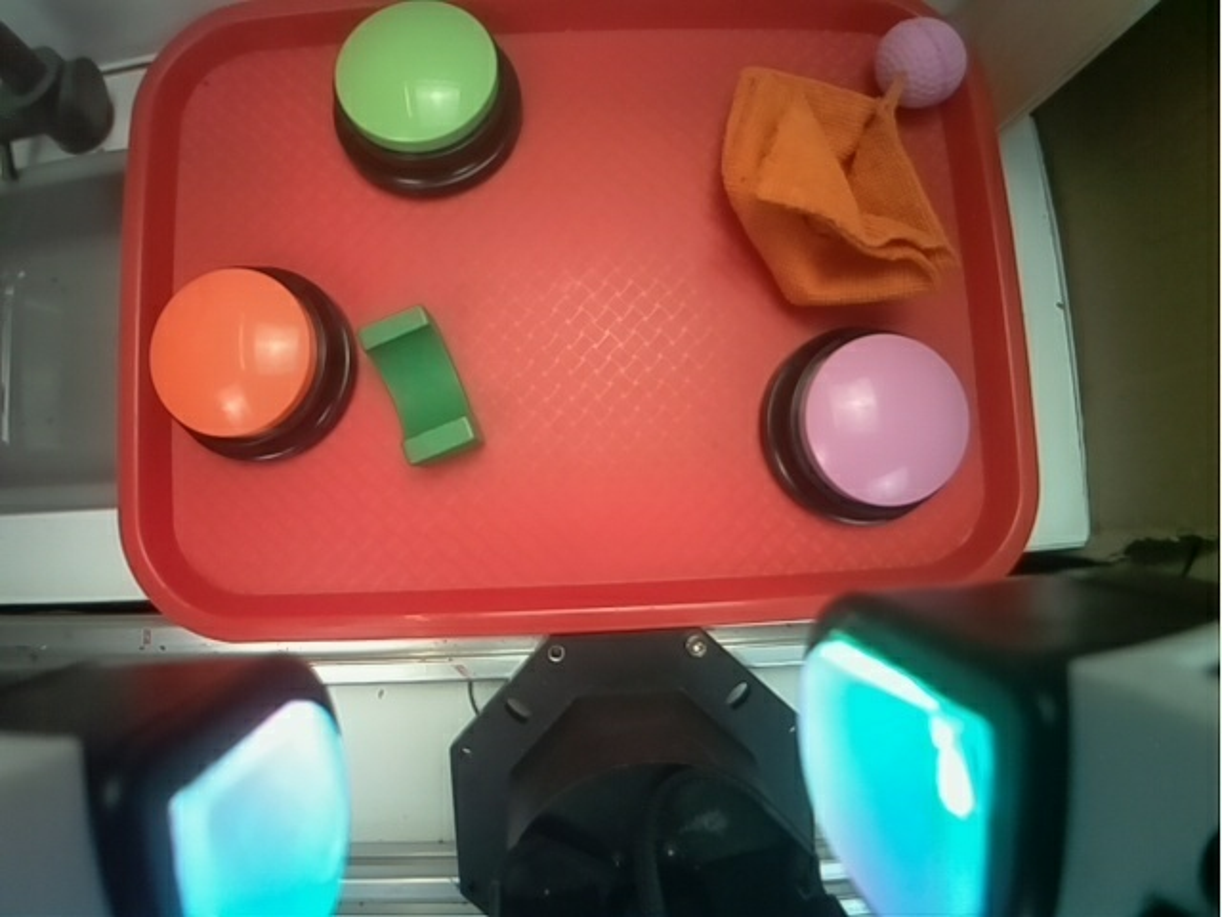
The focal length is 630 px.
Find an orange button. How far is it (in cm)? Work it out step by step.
Position in the image: (235, 348)
Edges: (233, 270), (233, 436)
Size in the image = 436 - 270 = 166 px
Actual size ≈ 6.7 cm
Depth = focal length × actual size / size in the image = 630 × 6.7 / 166 = 25.4 cm
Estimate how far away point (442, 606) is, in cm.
27.0
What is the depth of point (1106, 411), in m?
0.283
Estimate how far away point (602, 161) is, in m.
0.288
